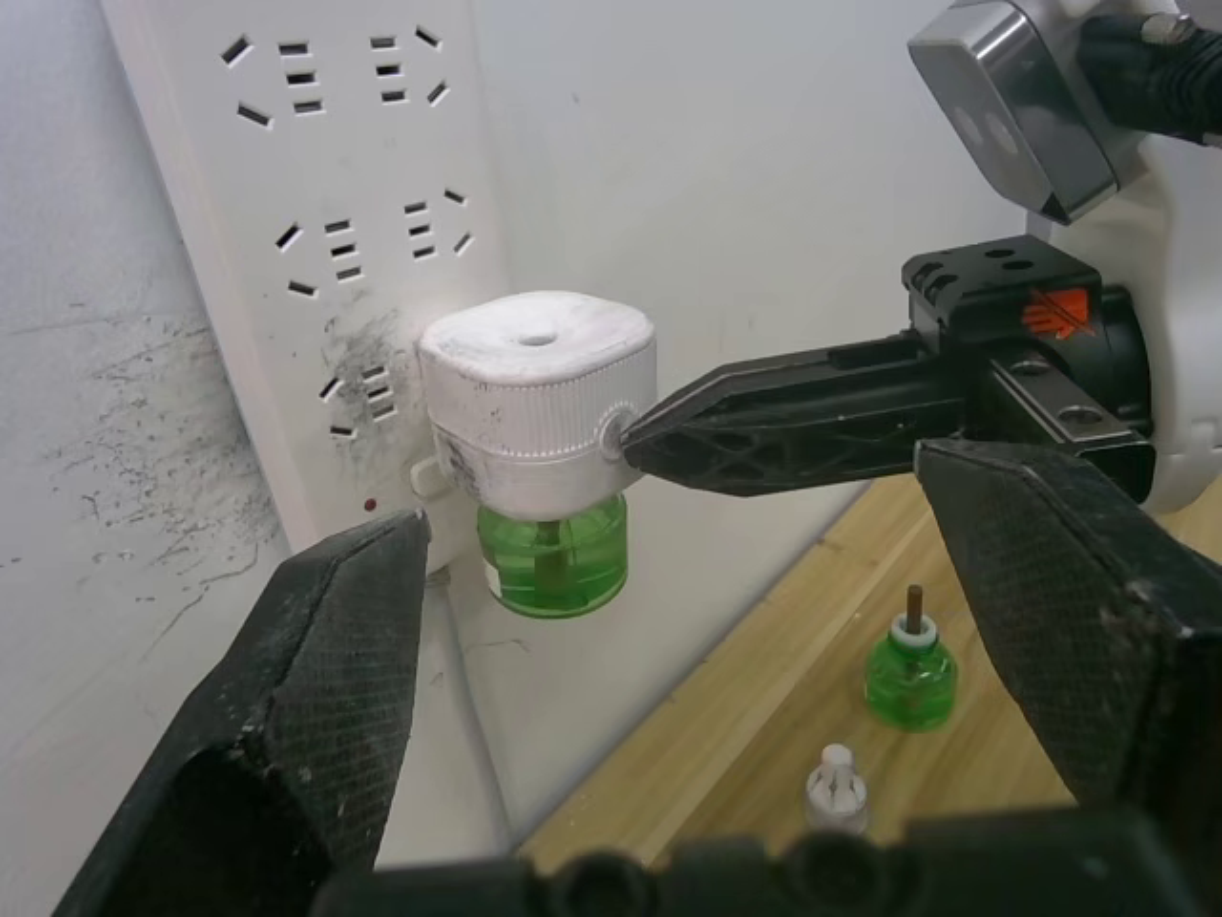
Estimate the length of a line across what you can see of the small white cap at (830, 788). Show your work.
Real size ≈ 2.6 cm
Edges: (806, 788), (865, 788)
Size in pixels = 865 - 806 = 59 px
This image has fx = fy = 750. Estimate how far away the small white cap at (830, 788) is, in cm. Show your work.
Depth = focal length · real size / size in pixels = 750 · 2.6 / 59 = 33.1 cm
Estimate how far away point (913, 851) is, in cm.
5.4
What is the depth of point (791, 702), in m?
0.39
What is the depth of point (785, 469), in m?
0.17
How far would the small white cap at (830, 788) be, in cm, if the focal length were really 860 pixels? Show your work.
Depth = focal length · real size / size in pixels = 860 · 2.6 / 59 = 37.9 cm
